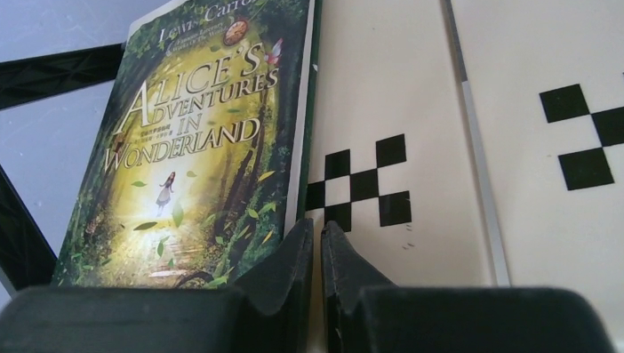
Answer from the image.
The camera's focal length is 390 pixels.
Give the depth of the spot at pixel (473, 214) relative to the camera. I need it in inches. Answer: 4.8 inches
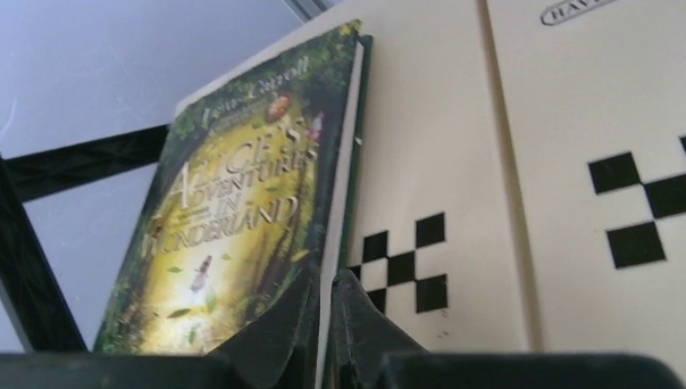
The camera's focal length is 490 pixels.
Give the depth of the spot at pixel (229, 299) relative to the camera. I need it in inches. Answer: 7.8 inches
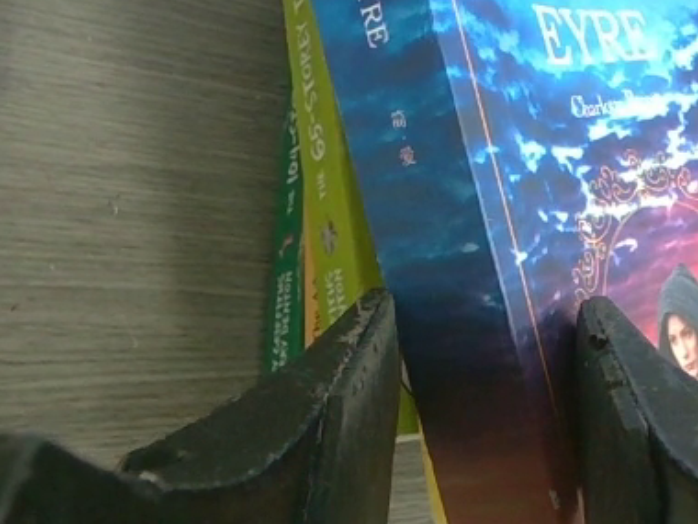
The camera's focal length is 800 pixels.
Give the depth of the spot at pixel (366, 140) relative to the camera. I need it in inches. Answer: 5.3 inches
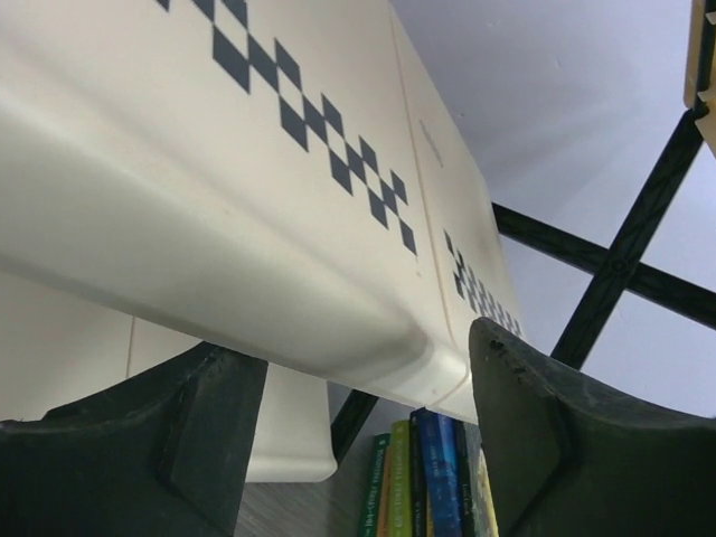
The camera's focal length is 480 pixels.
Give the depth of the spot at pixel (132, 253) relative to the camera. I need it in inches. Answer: 3.2 inches
